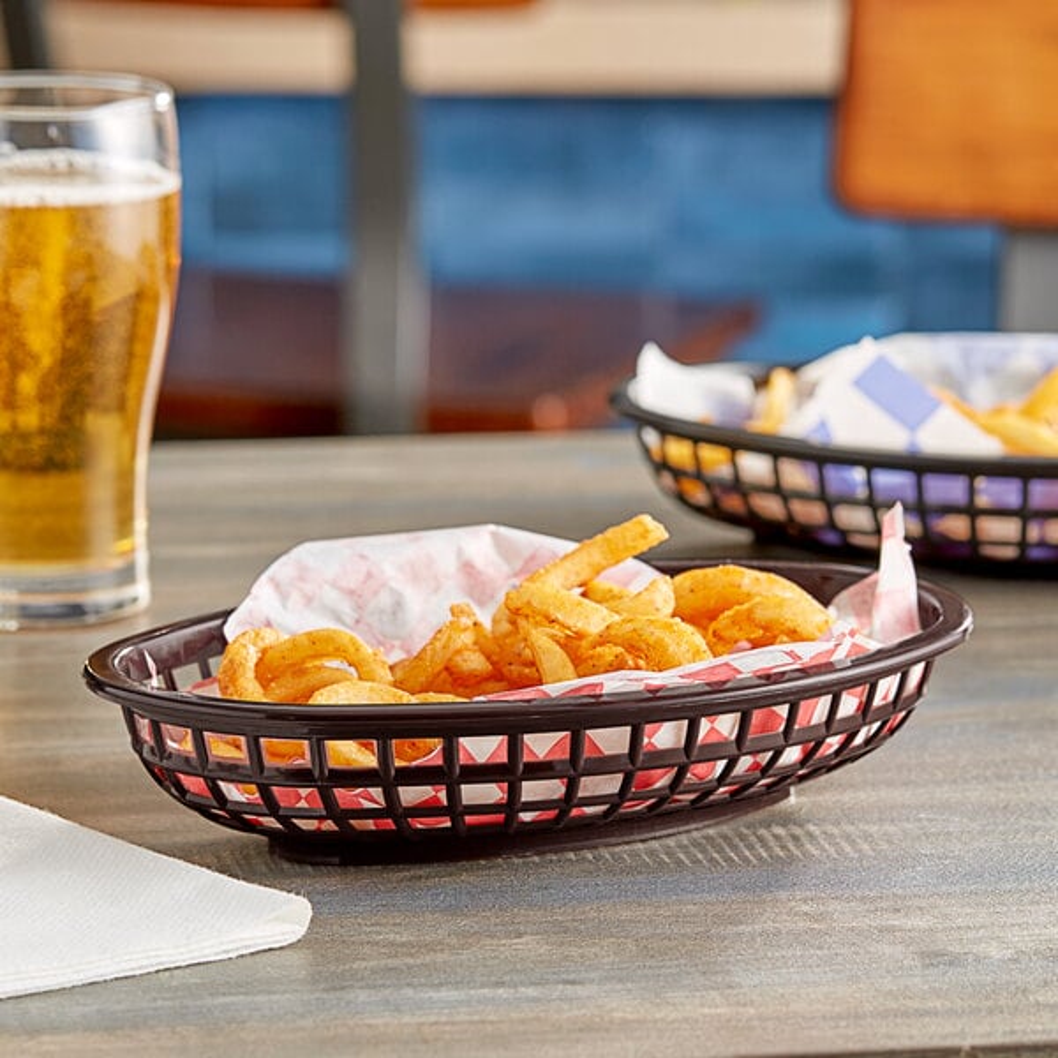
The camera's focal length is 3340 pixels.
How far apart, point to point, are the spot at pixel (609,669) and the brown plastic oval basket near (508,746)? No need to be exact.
about 5 cm
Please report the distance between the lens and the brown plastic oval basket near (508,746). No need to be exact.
about 88 cm
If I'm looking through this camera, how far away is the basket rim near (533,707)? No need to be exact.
about 88 cm
